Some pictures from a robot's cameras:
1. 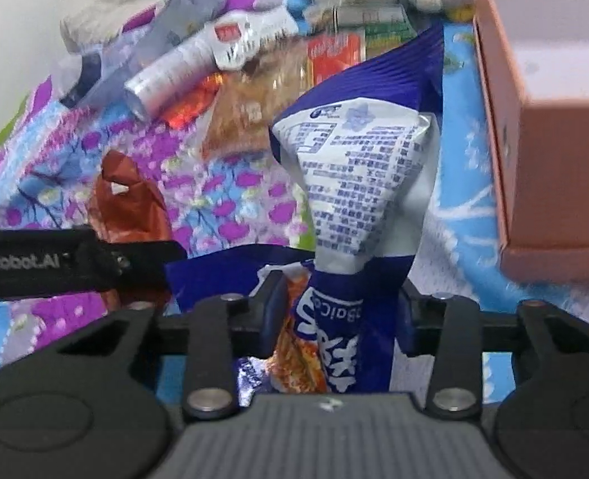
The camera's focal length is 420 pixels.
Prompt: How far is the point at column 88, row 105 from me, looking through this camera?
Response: Approx. 47.7 cm.

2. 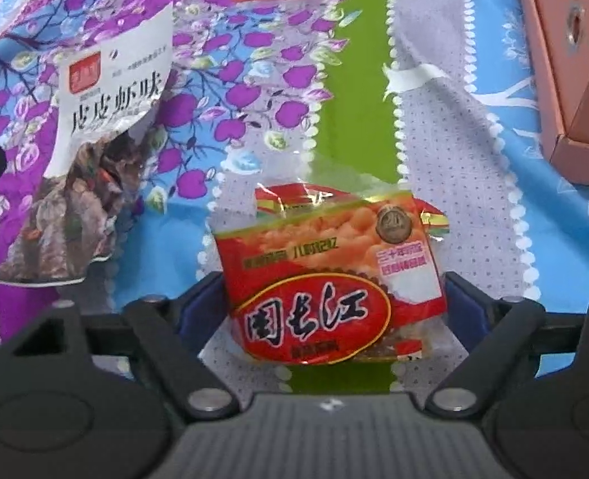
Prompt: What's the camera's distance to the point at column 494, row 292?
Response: Approx. 16.7 cm.

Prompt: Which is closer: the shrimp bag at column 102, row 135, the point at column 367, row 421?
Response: The point at column 367, row 421.

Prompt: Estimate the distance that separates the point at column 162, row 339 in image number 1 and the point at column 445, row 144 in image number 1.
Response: Approx. 27.0 cm.

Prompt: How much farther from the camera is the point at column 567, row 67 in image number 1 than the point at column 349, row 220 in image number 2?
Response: 18.3 cm.

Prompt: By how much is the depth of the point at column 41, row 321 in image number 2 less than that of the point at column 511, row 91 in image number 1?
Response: 7.6 cm.

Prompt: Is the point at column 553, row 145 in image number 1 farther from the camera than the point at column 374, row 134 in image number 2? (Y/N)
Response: N.

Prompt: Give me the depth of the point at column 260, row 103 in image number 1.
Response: Approx. 36.0 cm.

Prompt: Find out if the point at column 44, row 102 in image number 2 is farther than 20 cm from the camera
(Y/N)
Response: Y.

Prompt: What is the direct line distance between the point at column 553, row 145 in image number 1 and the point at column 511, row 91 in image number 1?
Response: Approx. 3.3 cm.

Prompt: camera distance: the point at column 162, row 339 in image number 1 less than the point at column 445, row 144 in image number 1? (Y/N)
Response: Y.

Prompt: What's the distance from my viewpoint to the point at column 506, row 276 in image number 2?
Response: Approx. 17.0 cm.

